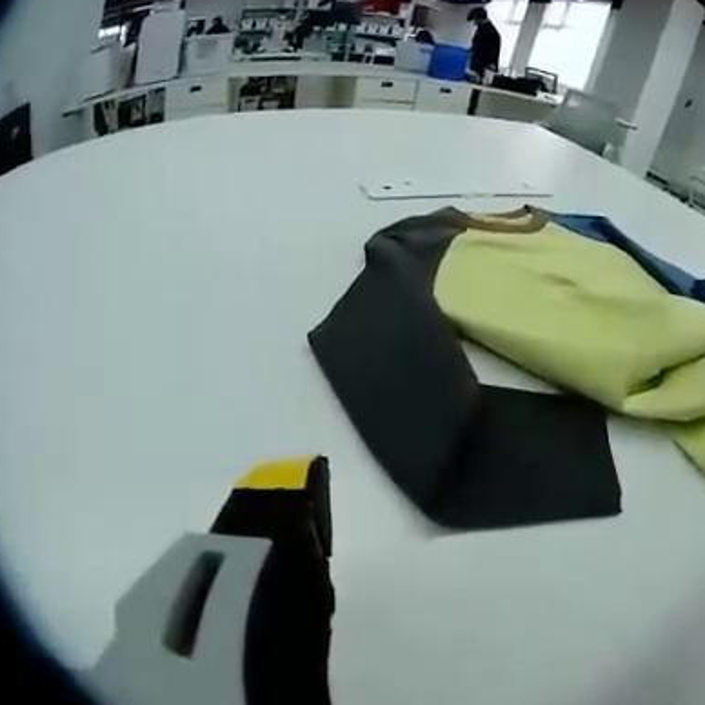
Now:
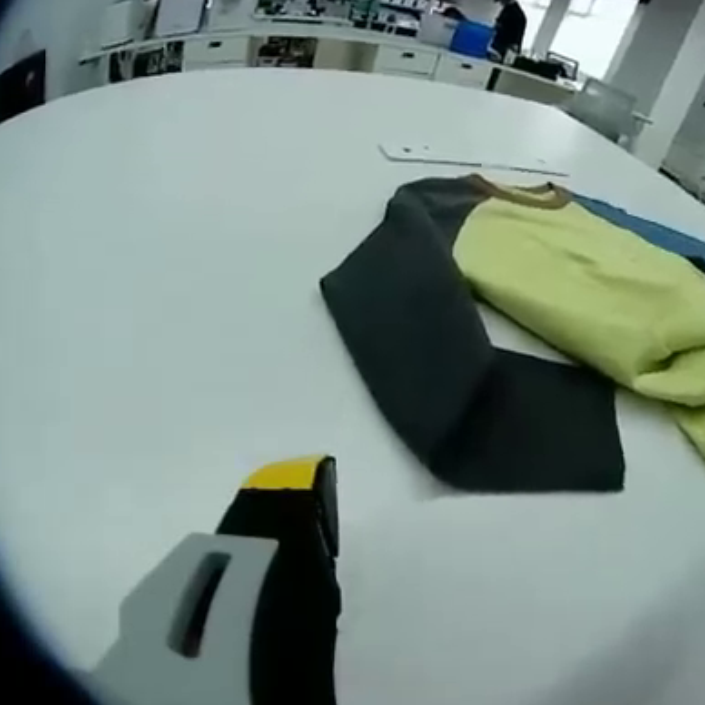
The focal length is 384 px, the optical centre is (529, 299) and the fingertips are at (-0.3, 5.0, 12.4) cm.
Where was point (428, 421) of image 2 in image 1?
[420, 465]
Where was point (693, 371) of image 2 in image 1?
[683, 386]
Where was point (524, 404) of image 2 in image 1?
[515, 438]
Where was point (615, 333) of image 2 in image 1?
[601, 356]
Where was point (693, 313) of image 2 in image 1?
[679, 326]
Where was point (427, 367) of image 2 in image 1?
[416, 412]
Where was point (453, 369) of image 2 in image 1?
[442, 410]
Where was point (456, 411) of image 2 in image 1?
[447, 453]
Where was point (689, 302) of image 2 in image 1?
[674, 315]
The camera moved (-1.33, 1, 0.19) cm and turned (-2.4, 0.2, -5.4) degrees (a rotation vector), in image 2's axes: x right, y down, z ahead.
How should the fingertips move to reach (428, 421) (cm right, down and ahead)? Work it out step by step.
Match in image 1: (420, 465)
Lens distortion: too large to triangulate
Depth ≈ 16.6 cm
Right of the camera ≈ -4.6 cm
Down from the camera ≈ 5.6 cm
From the fingertips = (right, down, depth) - fingertips = (-4.6, 5.6, 16.6) - (-0.3, 5.0, 12.4) = (-4.3, 0.6, 4.2) cm
Would the fingertips close on that exact spot? no
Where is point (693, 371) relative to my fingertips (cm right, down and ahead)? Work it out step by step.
Match in image 1: (683, 386)
Lens distortion: significant, but it mostly cancels in the depth
Without the rotation = (683, 386) rotated by (2.4, -0.2, 5.4) degrees = (672, 383)
Disparity in x = 672 - 693 = -21 px
Pixels from centre = 672 - 529 = 143 px
Depth = (focal length * move right - pixels from centre * move ahead) / disparity = (384 * (-1.33) - 143 * 0.19) / (-21) = (-510.72 - 27.17) / (-21) = -537.89 / (-21) = 25.6 cm
Right of the camera ≈ 11.9 cm
Down from the camera ≈ 5.2 cm
From the fingertips = (right, down, depth) - fingertips = (11.9, 5.2, 25.6) - (-0.3, 5.0, 12.4) = (12.2, 0.2, 13.2) cm
Would the fingertips close on that exact spot? no
